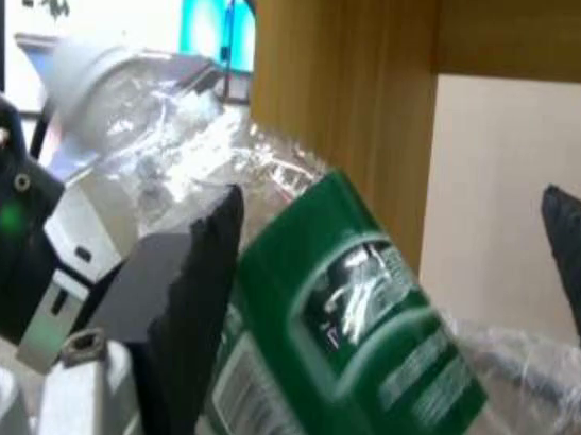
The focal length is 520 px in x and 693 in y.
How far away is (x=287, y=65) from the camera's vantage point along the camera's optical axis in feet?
1.804

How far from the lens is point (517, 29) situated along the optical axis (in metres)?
0.681

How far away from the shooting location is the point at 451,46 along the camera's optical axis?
2.479ft

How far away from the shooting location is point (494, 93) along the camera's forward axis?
94.9 cm

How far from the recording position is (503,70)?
68.8cm

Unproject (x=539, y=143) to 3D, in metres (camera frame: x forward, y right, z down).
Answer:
(0.914, 0.467, -0.105)

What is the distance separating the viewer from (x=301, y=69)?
565mm

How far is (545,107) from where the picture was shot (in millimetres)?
905

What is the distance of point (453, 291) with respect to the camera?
3.448ft

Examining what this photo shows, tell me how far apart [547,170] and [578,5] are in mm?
331

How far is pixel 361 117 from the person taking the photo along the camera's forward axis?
0.646 m

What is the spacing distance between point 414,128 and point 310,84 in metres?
0.232

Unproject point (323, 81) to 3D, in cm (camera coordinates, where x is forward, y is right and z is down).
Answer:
(59.1, 3.9, -11.8)

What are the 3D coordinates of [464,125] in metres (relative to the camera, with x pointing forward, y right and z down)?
(1.015, 0.357, -0.141)
